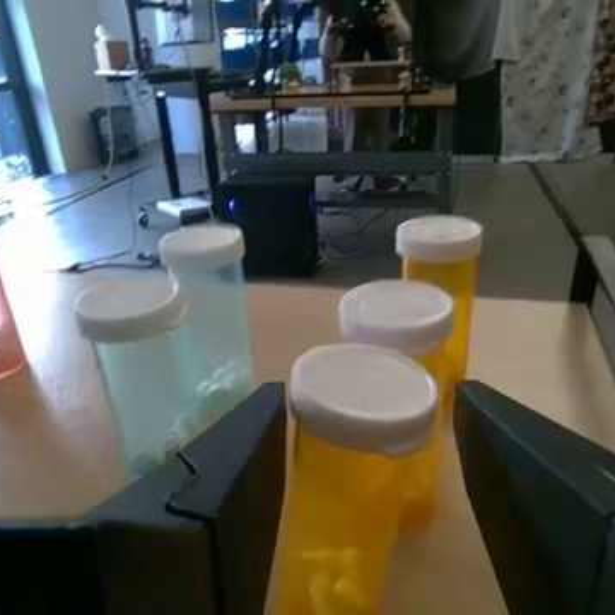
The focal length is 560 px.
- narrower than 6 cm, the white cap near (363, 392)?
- yes
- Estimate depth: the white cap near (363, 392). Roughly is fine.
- approximately 9 cm
